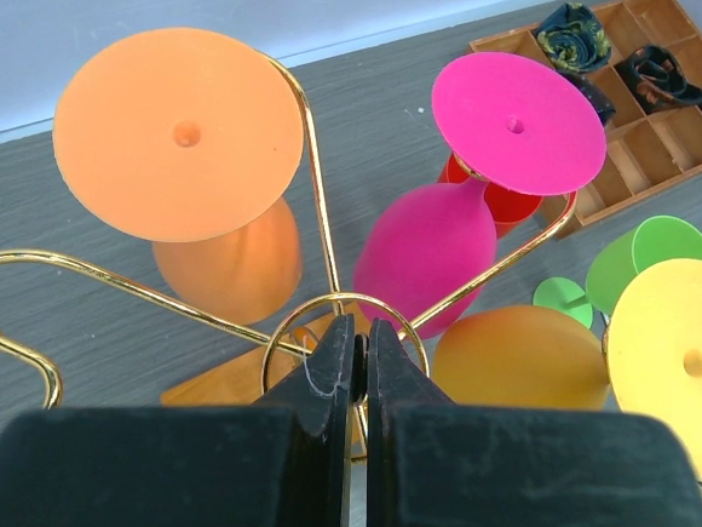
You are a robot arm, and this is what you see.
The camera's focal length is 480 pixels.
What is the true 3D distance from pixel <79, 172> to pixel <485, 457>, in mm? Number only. 145
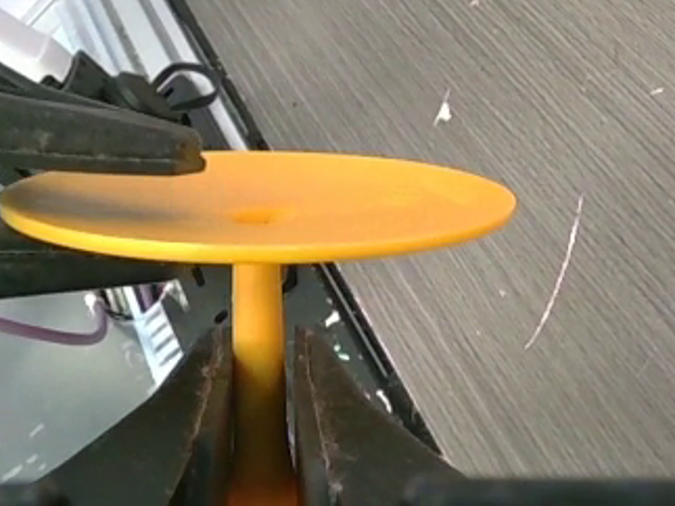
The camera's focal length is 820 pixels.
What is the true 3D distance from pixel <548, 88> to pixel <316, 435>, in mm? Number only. 378
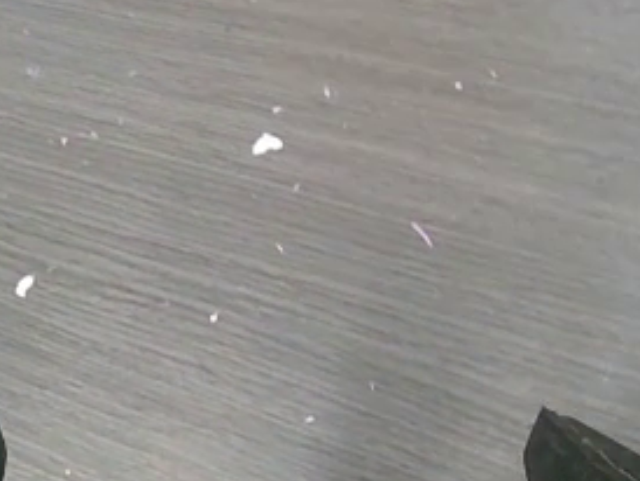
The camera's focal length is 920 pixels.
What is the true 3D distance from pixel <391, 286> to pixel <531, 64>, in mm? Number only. 84
